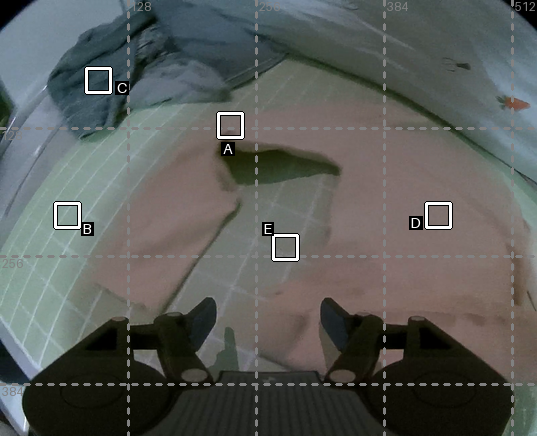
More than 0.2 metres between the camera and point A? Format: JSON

{"estimate": true}

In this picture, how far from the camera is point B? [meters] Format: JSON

{"estimate_m": 0.238}

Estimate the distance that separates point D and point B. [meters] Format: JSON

{"estimate_m": 0.493}

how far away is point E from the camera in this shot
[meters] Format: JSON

{"estimate_m": 0.248}

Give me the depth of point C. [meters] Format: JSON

{"estimate_m": 0.258}

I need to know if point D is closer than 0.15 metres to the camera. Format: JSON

{"estimate": false}

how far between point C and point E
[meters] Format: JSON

{"estimate_m": 0.377}

